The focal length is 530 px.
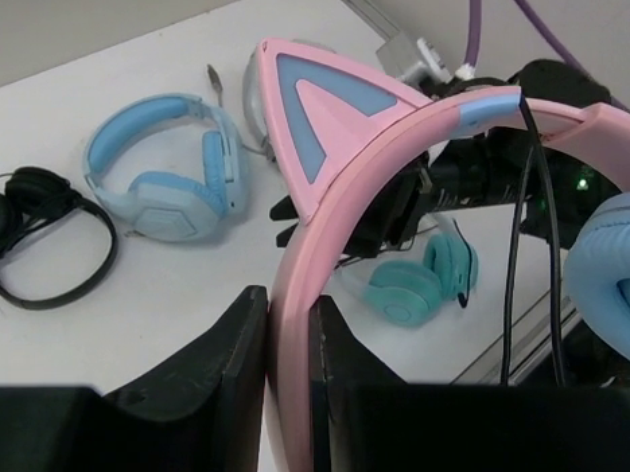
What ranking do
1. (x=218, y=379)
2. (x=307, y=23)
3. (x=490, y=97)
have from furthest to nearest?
(x=307, y=23), (x=490, y=97), (x=218, y=379)

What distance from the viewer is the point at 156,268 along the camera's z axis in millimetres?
646

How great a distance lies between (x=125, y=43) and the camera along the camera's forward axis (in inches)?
32.24

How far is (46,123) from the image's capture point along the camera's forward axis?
719mm

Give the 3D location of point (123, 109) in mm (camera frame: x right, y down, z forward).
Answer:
(-255, -168, 699)

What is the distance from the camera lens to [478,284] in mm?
720

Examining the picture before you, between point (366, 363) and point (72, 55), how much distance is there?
82.6 centimetres

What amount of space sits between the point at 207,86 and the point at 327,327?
0.755 m

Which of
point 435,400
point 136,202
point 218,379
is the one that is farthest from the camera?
point 136,202

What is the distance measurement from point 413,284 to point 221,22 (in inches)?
22.07

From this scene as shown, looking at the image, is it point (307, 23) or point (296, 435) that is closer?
point (296, 435)

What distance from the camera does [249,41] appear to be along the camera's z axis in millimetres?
872

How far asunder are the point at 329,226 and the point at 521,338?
0.639 metres

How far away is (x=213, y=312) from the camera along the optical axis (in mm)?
632

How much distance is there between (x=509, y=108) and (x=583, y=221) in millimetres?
275

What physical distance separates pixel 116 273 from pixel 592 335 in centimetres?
58.2

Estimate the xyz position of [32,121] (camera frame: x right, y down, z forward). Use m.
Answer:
(-0.386, -0.156, 0.717)

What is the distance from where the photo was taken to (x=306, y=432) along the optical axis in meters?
0.122

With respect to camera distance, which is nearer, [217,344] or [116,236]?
[217,344]

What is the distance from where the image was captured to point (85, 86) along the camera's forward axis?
30.03 inches

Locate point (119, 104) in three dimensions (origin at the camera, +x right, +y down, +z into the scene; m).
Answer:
(-0.282, -0.190, 0.758)

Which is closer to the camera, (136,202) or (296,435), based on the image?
(296,435)

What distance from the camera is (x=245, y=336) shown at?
0.107 meters
